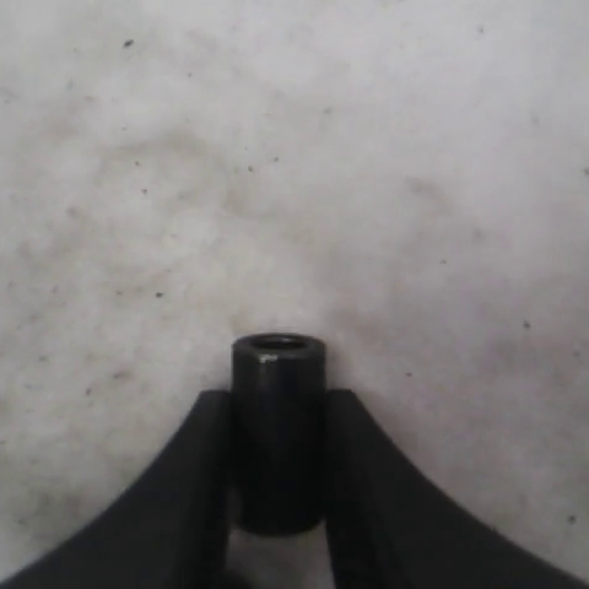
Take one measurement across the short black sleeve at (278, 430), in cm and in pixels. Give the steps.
True span ≈ 3.5 cm
Edge pixels: (278, 334), (278, 534)
Span in pixels = 534 - 334 = 200 px
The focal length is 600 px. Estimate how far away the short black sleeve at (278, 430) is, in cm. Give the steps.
Distance from the camera = focal length * true span / span in pixels = 600 * 3.5 / 200 = 10.5 cm
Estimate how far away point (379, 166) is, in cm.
11.6
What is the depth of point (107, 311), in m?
0.12
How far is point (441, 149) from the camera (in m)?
0.12
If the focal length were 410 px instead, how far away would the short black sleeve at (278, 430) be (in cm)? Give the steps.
Distance from the camera = focal length * true span / span in pixels = 410 * 3.5 / 200 = 7.2 cm
